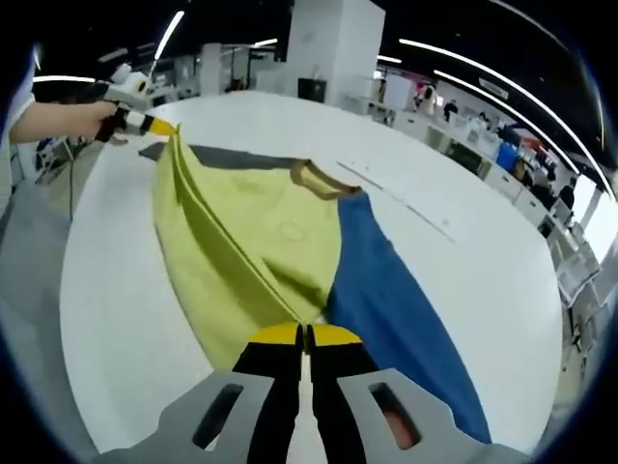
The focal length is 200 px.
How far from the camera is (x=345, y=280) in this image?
0.633 ft

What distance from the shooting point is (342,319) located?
0.163 m

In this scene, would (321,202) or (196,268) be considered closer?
(196,268)

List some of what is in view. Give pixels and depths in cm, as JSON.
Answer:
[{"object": "white table", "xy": [463, 261], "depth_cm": 25.1}]

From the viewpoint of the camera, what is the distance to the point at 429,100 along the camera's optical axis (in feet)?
9.712

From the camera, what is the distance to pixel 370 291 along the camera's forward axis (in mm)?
195

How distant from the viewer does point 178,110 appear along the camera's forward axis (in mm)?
865

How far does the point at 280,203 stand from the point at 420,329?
23.2 cm

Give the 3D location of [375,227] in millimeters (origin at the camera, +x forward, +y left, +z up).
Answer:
(270, -96, 7)

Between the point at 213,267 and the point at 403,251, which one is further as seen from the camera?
the point at 403,251

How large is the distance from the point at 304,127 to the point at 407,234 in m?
0.512

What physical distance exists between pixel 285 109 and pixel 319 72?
2170 millimetres

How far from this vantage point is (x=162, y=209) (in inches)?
8.86

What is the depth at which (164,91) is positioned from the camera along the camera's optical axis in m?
3.363

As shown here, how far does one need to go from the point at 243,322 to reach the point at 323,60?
310.7 centimetres

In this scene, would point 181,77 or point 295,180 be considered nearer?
point 295,180

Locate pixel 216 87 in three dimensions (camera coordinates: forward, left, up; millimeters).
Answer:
(4344, 2524, 4132)

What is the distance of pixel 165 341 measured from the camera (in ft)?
0.438
